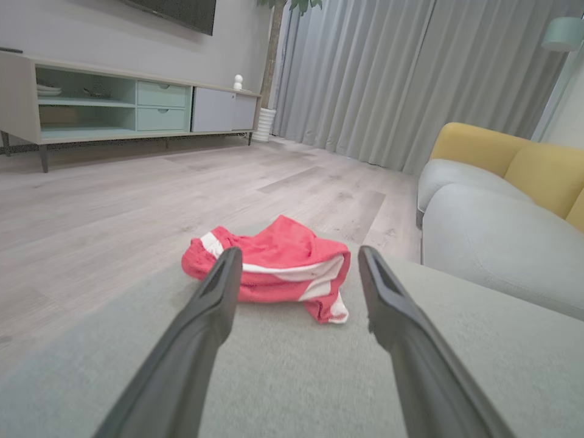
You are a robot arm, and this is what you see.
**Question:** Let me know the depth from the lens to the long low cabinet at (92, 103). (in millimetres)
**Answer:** Roughly 1515 mm.

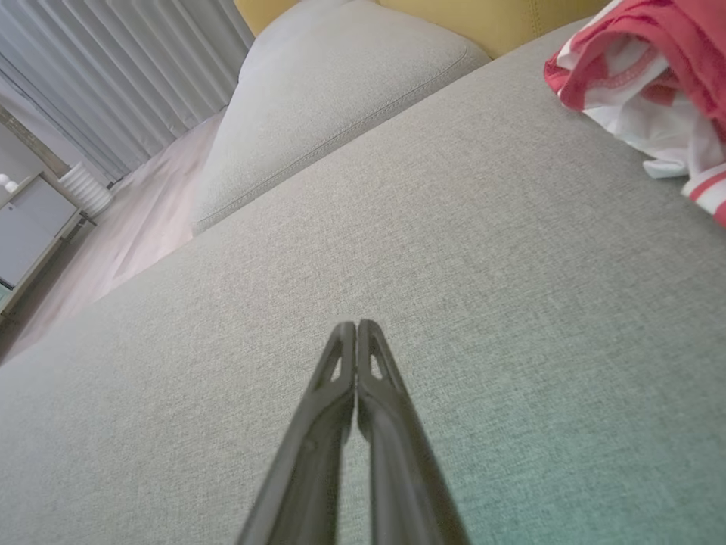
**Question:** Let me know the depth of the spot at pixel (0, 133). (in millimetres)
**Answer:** Roughly 2645 mm.

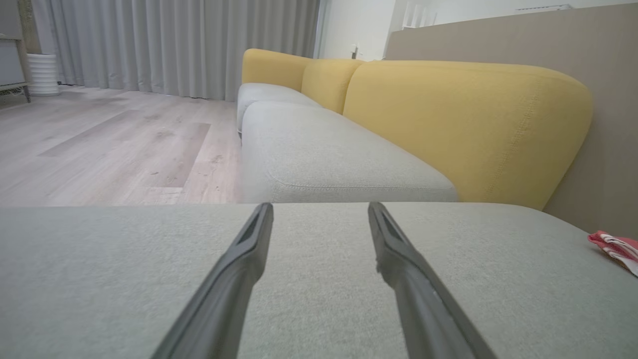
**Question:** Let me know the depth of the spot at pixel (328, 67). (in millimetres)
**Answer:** Roughly 1817 mm.

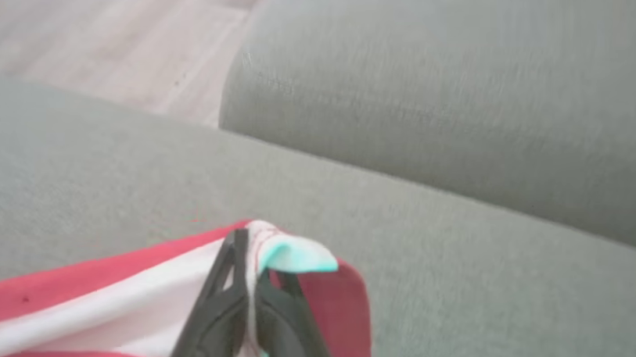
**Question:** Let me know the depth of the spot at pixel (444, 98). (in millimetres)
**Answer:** Roughly 353 mm.

